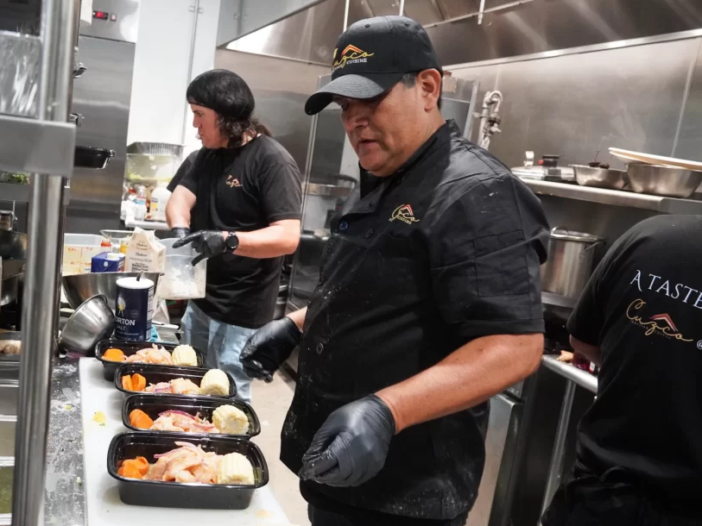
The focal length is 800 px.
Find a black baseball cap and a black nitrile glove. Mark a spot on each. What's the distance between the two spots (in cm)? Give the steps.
Black baseball cap: at (375, 59), depth ≈ 131.3 cm
Black nitrile glove: at (350, 444), depth ≈ 116.9 cm
Difference across the image ≈ 60.6 cm
Depth difference = 131.3 - 116.9 = 14.4 cm
Distance = √(difference across the image² + depth difference²) = √(60.6² + 14.4²) = 62.3 cm
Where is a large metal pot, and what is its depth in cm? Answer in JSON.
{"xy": [568, 262], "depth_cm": 232.2}
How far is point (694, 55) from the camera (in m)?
2.210
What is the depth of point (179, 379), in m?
1.570
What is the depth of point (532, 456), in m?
2.112
